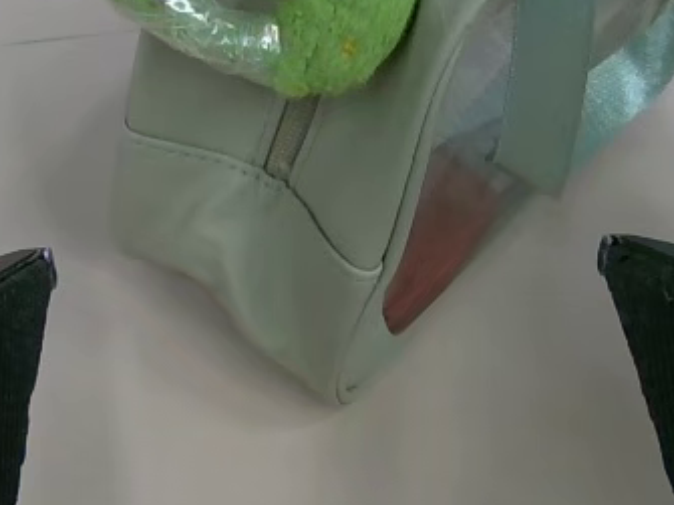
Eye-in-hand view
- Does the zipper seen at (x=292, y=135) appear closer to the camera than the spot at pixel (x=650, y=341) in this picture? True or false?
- False.
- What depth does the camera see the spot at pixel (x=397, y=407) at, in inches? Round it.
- Around 10 in.
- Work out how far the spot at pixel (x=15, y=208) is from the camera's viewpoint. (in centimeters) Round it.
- Around 27 cm.
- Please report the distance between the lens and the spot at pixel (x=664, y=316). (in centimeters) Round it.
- Around 9 cm.
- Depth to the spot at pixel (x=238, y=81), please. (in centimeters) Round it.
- Around 20 cm.
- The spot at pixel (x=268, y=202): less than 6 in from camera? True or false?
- False.
